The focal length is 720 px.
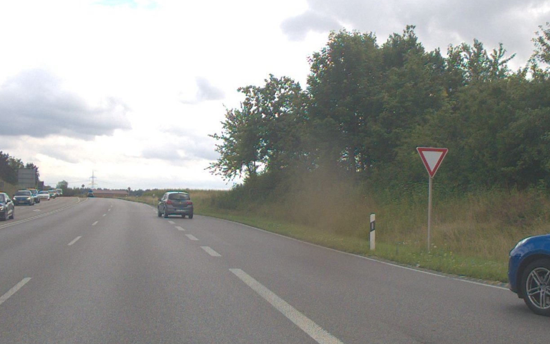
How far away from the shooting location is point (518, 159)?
2857cm

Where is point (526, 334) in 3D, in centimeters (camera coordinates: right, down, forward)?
(282, 173, 822)

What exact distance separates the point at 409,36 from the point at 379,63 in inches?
211

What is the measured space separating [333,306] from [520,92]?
64.4 ft

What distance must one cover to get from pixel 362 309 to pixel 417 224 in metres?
19.1

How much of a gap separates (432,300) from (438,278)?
354 centimetres

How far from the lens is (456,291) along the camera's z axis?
12108mm

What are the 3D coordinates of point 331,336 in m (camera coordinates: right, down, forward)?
(0.61, 1.70, 7.88)

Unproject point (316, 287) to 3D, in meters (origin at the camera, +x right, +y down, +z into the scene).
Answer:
(0.67, 1.80, 11.86)

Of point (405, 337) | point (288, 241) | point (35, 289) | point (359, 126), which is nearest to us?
point (405, 337)

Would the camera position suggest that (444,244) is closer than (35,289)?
No

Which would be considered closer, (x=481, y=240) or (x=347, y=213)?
(x=481, y=240)

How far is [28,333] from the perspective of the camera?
780cm

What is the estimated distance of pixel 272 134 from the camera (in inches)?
2093

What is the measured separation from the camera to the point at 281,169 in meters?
53.6

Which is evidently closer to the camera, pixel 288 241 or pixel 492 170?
pixel 288 241

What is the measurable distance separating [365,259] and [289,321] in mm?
9455

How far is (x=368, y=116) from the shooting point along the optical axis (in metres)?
42.0

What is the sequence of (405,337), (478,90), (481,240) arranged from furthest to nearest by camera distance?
(478,90) → (481,240) → (405,337)

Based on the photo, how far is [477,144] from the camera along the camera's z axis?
28.9 m

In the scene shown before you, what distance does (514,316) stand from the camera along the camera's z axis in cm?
944

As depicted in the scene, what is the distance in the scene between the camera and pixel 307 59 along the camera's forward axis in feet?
144

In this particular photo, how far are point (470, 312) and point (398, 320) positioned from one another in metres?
1.41
